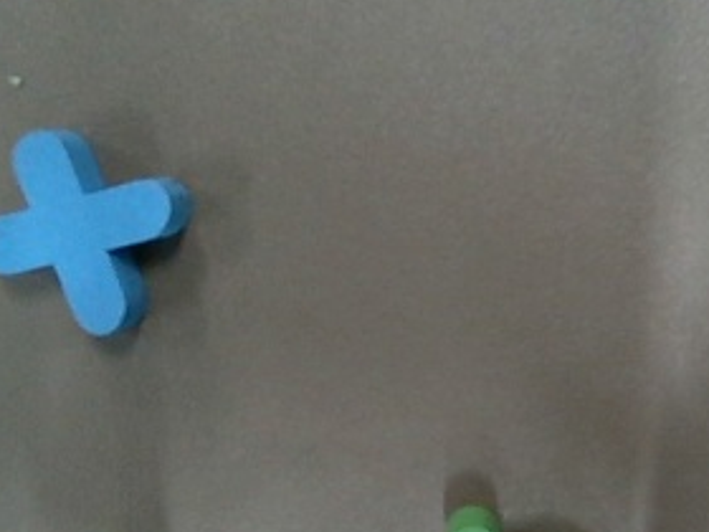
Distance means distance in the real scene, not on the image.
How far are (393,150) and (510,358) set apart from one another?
0.035 m

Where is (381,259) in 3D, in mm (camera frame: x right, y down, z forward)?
(4, -1, 146)

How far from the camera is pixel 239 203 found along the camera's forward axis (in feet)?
0.490

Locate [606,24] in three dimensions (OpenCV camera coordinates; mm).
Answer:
(35, -34, 137)

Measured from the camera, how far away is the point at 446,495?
148 mm

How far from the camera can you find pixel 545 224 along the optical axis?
141mm

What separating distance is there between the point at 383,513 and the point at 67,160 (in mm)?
69

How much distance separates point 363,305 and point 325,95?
0.102 ft

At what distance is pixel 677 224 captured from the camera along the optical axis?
13.8cm

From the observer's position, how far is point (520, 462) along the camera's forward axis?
0.146 meters

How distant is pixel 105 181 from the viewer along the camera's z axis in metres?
0.153

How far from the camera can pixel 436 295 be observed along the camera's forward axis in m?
0.145

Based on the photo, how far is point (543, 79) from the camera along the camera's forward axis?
139 millimetres

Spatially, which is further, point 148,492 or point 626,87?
point 148,492

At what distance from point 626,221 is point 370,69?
43mm

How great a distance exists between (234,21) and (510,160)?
1.75 inches

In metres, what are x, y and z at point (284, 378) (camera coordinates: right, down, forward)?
(-0.010, 0.017, 0.151)

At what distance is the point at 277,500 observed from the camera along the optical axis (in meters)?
0.153

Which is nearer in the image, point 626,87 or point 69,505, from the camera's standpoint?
point 626,87

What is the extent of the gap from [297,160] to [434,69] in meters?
0.024
